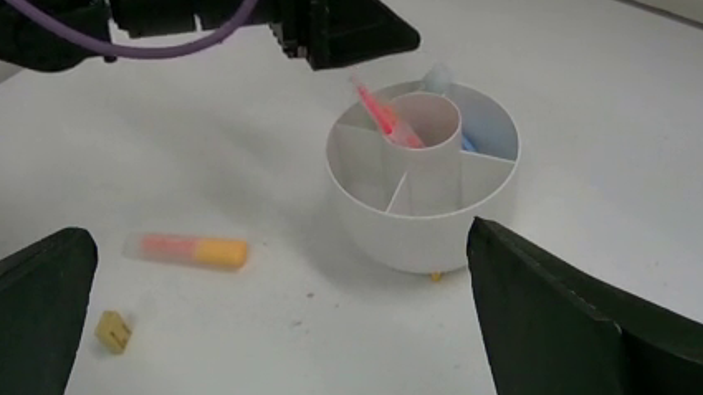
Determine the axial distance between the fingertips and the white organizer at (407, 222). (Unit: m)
0.180 meters
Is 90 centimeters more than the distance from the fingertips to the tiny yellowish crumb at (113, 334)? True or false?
true
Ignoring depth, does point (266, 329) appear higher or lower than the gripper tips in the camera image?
lower
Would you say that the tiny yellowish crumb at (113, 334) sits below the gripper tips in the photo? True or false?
true
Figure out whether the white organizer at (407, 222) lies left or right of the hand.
right
